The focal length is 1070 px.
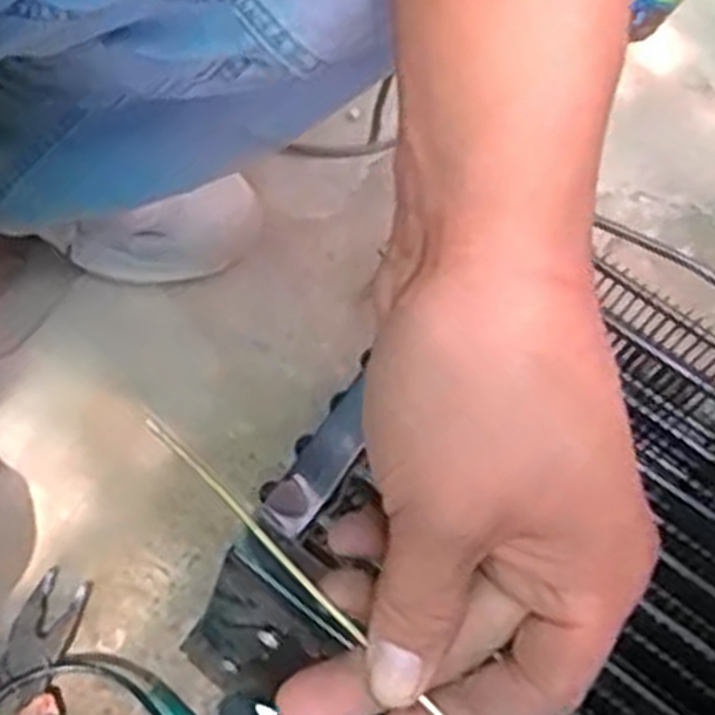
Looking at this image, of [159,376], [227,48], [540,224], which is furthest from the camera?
[159,376]

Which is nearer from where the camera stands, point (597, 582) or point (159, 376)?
point (597, 582)

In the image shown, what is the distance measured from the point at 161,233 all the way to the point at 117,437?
13.4 centimetres

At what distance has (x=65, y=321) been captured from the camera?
688mm

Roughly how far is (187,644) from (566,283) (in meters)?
0.43

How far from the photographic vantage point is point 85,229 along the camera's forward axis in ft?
2.20

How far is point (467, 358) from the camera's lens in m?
0.25

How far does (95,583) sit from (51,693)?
0.228 feet

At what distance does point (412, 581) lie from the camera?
27.2 centimetres

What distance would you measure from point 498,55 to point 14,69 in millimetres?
361

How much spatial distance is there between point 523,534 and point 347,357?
18.07 inches

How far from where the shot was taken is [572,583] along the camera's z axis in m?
0.28

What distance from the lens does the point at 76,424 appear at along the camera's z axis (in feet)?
2.16

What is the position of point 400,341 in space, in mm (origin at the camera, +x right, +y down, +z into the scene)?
(9, -4, 260)

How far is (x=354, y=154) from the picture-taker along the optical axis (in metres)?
0.79

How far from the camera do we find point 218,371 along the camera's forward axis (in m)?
0.70

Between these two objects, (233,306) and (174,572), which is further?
(233,306)

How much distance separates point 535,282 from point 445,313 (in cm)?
2.1

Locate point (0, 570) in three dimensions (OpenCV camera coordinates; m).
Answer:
(-0.212, 0.127, 0.614)

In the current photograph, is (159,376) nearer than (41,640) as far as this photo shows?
No

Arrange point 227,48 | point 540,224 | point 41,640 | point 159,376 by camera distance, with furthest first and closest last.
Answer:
point 159,376 > point 41,640 > point 227,48 > point 540,224

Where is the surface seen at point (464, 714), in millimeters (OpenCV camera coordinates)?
(28, 97, 296)

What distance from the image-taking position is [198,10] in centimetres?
40.5
